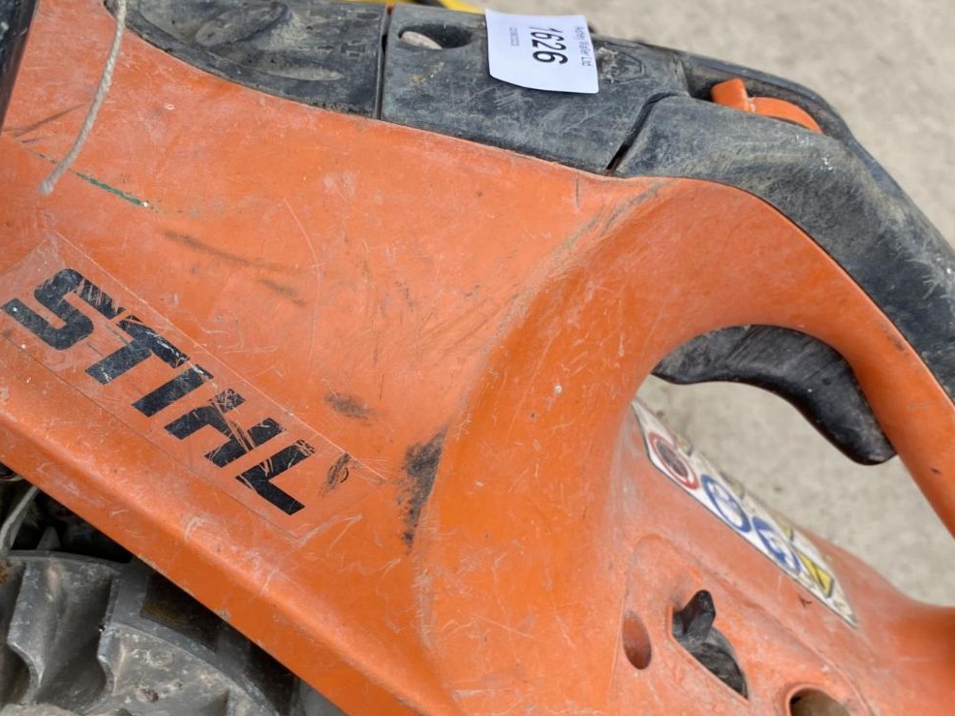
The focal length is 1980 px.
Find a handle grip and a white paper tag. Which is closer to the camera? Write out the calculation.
Handle grip: at (913, 311), depth ≈ 51.9 cm
White paper tag: at (541, 50), depth ≈ 46.3 cm
Comparison: 46.3 < 51.9
Closer to the camera: white paper tag
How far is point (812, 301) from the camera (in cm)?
51.3
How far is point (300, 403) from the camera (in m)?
0.426
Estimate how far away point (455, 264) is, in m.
0.430
